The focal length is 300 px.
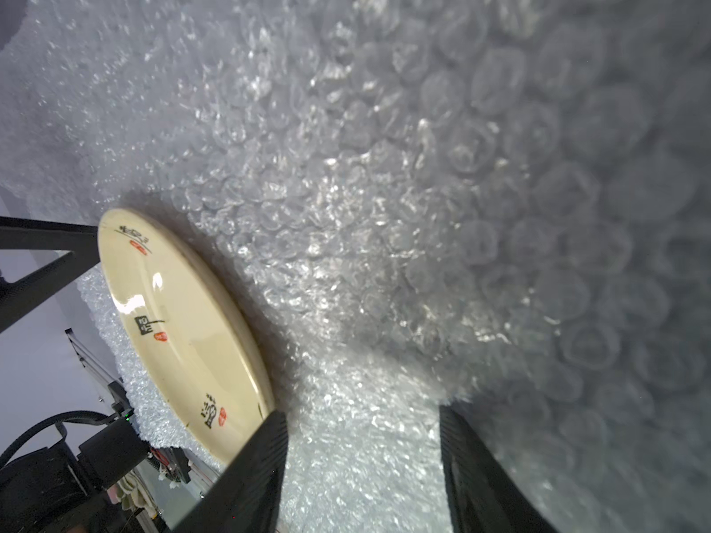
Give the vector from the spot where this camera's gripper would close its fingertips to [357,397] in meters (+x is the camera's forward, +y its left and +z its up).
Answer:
(0.021, 0.001, 0.002)

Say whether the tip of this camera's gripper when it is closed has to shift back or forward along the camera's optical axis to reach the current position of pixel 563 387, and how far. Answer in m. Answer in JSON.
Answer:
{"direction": "back", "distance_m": 0.025}

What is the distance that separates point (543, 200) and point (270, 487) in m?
0.095

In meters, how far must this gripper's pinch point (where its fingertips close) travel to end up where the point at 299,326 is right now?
0.044

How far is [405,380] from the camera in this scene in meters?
0.099

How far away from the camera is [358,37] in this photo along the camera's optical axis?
6.7 centimetres

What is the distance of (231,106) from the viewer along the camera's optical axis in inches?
3.72

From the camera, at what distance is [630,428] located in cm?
6.6

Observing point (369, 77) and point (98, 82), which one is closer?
point (369, 77)

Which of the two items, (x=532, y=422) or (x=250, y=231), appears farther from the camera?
(x=250, y=231)

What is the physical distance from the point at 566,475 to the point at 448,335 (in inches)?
1.79

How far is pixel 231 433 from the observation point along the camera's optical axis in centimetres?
17.9

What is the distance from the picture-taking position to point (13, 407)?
0.535m

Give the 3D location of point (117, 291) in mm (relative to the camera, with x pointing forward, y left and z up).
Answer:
(191, 152, -15)

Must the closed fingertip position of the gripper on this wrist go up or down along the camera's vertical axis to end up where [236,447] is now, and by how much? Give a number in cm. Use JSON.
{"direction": "down", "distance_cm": 4.9}

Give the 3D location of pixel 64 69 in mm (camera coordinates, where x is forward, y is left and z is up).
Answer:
(146, 143, 91)

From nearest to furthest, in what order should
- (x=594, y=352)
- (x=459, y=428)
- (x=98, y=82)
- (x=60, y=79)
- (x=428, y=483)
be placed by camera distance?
(x=594, y=352)
(x=459, y=428)
(x=428, y=483)
(x=98, y=82)
(x=60, y=79)

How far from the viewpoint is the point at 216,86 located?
0.094m

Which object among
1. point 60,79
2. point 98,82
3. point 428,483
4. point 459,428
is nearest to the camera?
point 459,428

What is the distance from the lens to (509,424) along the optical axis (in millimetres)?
83

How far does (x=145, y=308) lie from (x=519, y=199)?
21.3 cm

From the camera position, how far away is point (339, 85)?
0.073 m

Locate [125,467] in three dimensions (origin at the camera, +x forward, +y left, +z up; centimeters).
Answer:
(38.3, 29.1, -23.7)

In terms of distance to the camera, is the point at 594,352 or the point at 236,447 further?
the point at 236,447

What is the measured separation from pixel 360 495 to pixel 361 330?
0.296ft

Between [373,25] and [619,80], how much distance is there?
47mm

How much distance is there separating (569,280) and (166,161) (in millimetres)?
147
